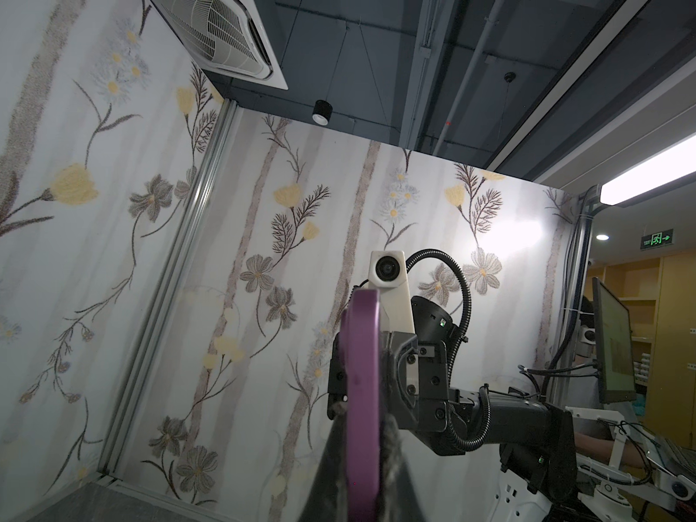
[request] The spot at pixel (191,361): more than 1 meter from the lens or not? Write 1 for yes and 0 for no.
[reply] 0
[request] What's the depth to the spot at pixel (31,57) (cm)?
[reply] Approximately 45.4 centimeters
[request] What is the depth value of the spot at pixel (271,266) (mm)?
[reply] Approximately 808 millimeters
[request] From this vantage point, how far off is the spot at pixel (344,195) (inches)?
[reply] Approximately 32.1 inches
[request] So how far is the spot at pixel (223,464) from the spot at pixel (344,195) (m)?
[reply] Approximately 0.714 meters
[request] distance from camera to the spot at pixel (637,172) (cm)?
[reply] Approximately 57.3 centimeters
